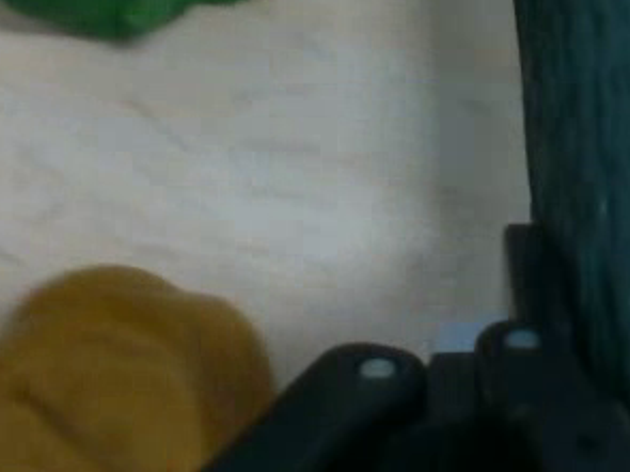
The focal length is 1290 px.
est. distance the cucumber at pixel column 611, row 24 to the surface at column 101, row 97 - 0.124 meters
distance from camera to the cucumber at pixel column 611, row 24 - 0.174 meters
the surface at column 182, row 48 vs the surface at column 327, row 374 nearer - The surface at column 327, row 374
